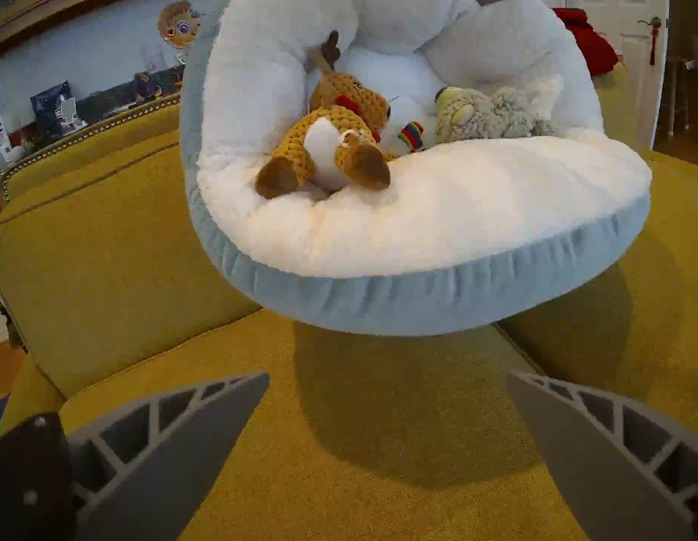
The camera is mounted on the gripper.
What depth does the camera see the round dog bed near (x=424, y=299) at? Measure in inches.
8.9 in.

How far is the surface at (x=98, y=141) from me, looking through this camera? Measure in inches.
24.8 in.

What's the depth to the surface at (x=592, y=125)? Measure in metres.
0.426 m.

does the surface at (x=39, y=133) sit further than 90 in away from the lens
No.

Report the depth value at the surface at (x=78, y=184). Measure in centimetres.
49.8 cm.

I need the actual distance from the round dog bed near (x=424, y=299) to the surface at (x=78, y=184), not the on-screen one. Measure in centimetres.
53.6 cm.

